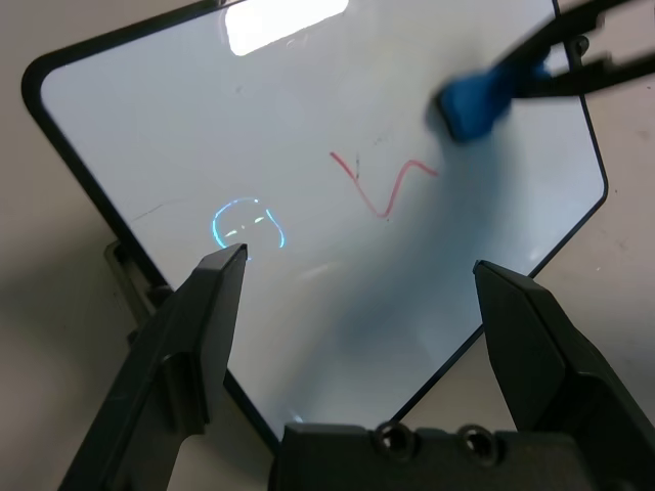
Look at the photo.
What distance separates the eraser at (x=481, y=99) from the camera? (in inches) No need to be exact.
=> 9
What's the spatial distance between pixel (x=532, y=82) and the eraser at (x=481, y=99)? (in inches) No need to be exact.
=> 1
Between pixel (x=611, y=425) and pixel (x=521, y=348), how far is it? (in inches) No need to be exact.
=> 1
Looking at this photo, would you say pixel (x=122, y=415) is nearer to the camera than pixel (x=521, y=348)? Write 1 for yes and 0 for no.
=> 1
Pixel (x=503, y=82): more than 4 in from the lens or not? Write 1 for yes and 0 for no.
=> 1
Is distance camera to pixel (x=616, y=74) smaller than 20 in? Write 1 for yes and 0 for no.
=> 1
From pixel (x=616, y=74), how far is pixel (x=503, y=82)? (in inches) No need to be exact.
=> 2
How much is the distance from pixel (x=122, y=415) to pixel (x=183, y=317)? (in inches) No need to be exact.
=> 1
